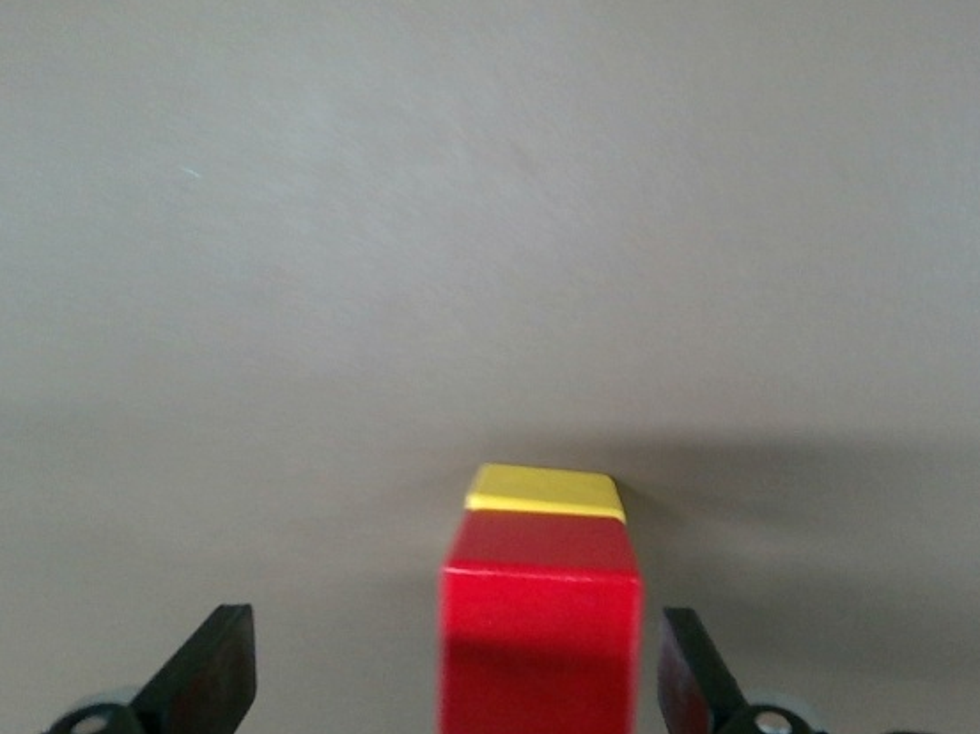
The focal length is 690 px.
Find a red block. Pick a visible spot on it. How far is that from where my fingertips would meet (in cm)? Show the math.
Where the fingertips would meet: pixel (458, 622), depth ≈ 16.4 cm
Red block: pixel (541, 589), depth ≈ 17.4 cm
Ahead = object depth - fingertip depth = 17.4 - 16.4 = 1.0 cm
Right of the fingertips ≈ 2.0 cm
Down from the fingertips ≈ -0.4 cm
Straight-line distance = sqrt(ahead^2 + right^2 + down^2) = sqrt(1.0^2 + 2.0^2 + (-0.4)^2) = 2.3 cm
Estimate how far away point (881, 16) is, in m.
0.246
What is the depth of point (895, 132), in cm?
24.9
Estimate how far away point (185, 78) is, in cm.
26.6
